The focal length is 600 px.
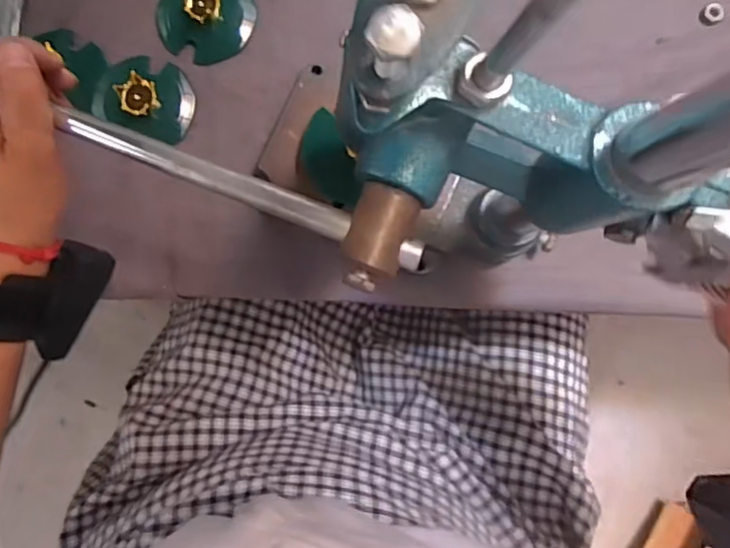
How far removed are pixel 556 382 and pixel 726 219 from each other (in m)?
0.36

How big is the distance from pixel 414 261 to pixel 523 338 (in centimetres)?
35.7

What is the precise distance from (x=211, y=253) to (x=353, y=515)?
20.5 centimetres

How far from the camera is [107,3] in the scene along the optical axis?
0.42m

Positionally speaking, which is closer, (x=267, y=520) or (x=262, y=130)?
(x=267, y=520)

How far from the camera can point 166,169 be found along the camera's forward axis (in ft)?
0.91

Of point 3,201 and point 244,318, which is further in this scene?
point 244,318

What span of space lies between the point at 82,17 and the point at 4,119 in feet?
0.68

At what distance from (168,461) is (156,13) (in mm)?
363

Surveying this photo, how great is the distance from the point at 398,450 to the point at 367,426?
3.2cm

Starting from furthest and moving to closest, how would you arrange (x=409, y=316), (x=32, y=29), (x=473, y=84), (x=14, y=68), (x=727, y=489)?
1. (x=409, y=316)
2. (x=32, y=29)
3. (x=727, y=489)
4. (x=14, y=68)
5. (x=473, y=84)

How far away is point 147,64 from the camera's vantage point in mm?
431

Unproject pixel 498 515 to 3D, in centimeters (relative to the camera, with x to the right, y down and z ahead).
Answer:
(10.0, 18.7, 52.4)

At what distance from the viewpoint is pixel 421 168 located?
0.845 feet

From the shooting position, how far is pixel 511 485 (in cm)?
55.2

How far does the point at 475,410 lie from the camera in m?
0.57

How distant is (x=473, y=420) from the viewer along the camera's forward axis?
0.57 m

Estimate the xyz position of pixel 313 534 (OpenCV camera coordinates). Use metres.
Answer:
(-0.025, 0.114, 0.285)

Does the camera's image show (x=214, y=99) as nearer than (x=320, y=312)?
Yes

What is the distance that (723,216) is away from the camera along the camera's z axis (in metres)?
0.26

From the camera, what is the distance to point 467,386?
0.59 meters

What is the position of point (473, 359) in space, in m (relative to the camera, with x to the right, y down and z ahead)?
(0.096, 0.075, 0.591)

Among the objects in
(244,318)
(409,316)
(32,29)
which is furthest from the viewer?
(409,316)
